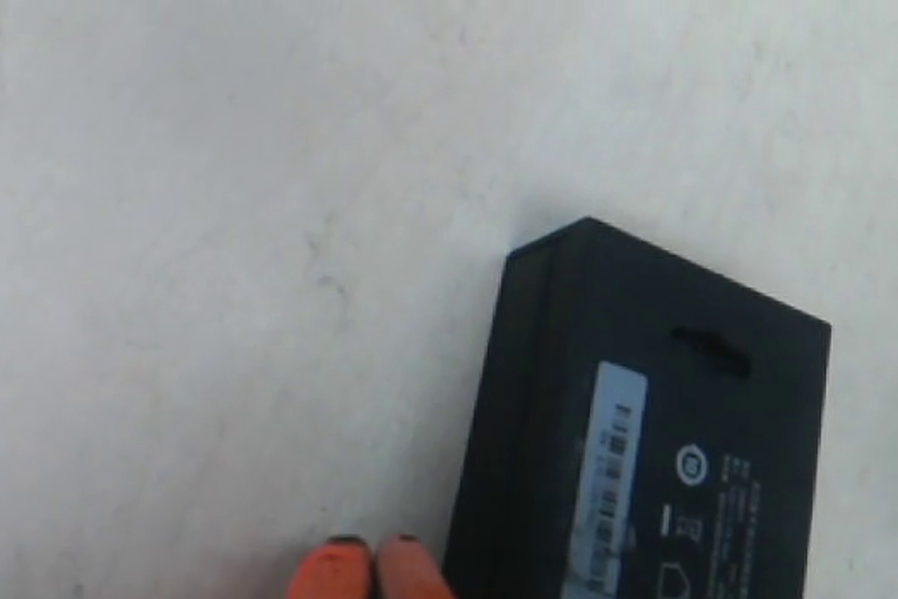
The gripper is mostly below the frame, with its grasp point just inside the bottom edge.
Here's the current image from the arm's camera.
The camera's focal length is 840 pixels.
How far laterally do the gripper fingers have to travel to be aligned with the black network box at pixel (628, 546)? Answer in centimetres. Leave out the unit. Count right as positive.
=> 3.6
